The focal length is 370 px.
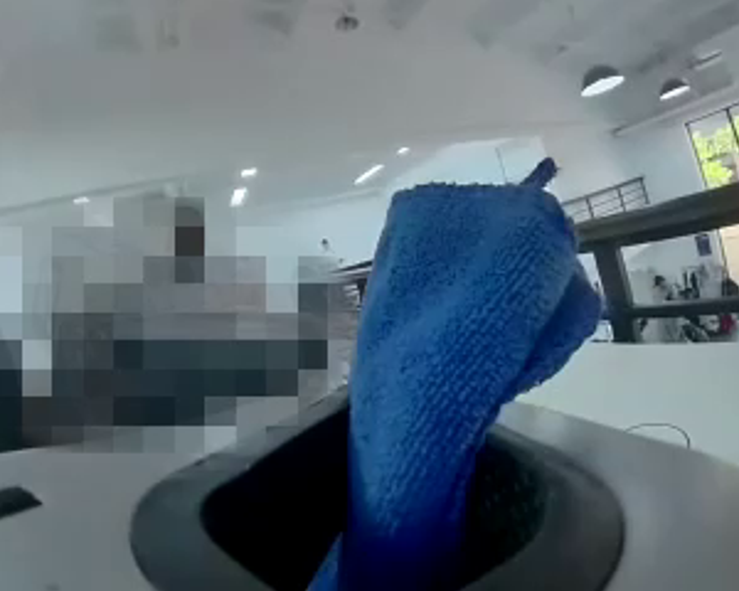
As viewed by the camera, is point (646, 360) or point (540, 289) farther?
point (646, 360)

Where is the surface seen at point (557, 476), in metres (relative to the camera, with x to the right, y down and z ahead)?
(0.038, 0.039, 0.071)

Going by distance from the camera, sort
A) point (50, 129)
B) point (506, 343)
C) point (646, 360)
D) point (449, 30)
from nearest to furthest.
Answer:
point (506, 343) < point (646, 360) < point (50, 129) < point (449, 30)

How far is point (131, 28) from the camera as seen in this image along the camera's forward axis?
2437mm

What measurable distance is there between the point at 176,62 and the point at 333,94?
1.704 metres

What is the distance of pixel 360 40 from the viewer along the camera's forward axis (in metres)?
3.565

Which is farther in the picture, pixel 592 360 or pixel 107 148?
pixel 107 148

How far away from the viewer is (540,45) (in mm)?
4165

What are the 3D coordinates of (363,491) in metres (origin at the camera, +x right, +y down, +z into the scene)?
(-0.002, 0.046, 0.086)

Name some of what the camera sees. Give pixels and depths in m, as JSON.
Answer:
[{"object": "cloth", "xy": [449, 328], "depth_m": 0.080}]

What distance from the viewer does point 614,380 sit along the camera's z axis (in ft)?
2.054

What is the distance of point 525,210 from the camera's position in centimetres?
8.3

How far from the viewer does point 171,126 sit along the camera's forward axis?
319.0 cm

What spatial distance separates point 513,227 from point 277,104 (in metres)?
4.097

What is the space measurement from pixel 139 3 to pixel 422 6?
291.9 centimetres

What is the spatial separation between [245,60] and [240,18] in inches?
16.93

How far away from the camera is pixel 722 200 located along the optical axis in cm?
53.5

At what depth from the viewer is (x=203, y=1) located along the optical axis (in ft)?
8.168
